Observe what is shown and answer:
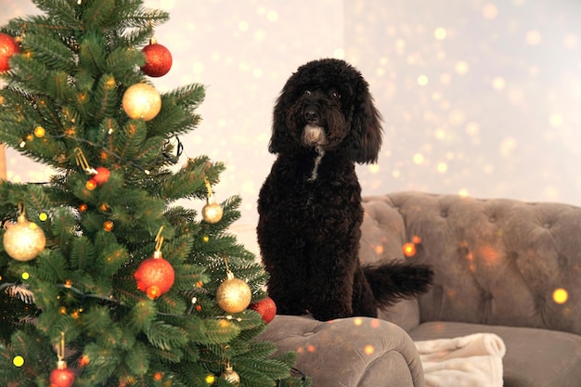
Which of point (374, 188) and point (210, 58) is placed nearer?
point (210, 58)

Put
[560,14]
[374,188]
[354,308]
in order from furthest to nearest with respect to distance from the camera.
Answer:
1. [374,188]
2. [560,14]
3. [354,308]

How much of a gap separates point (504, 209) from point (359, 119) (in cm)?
118

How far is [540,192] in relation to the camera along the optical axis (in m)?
3.81

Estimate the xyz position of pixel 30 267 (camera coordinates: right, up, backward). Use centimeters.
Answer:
(-44, -12, -106)

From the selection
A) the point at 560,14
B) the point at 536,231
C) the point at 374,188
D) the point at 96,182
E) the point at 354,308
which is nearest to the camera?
the point at 96,182

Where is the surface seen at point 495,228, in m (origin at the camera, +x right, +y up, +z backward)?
(0.88, -0.15, -2.73)

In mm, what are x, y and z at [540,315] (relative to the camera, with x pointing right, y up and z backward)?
(1044, -507, -2637)

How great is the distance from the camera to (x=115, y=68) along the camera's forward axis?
3.84 feet

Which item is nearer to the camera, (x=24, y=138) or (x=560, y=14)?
(x=24, y=138)

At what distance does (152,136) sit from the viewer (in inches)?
48.4

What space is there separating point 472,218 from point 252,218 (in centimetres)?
111

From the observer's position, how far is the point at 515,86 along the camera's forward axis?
381 cm

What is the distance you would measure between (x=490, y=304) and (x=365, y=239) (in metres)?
0.62

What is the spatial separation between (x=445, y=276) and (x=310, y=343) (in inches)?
55.1

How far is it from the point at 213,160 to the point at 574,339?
5.94ft

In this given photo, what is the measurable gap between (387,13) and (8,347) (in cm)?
359

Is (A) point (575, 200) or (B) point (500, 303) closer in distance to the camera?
(B) point (500, 303)

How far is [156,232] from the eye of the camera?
1.13 m

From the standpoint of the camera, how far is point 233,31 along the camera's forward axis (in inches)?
126

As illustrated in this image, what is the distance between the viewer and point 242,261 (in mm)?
1397

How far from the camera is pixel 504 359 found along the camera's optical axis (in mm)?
2309

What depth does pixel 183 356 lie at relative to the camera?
123 centimetres
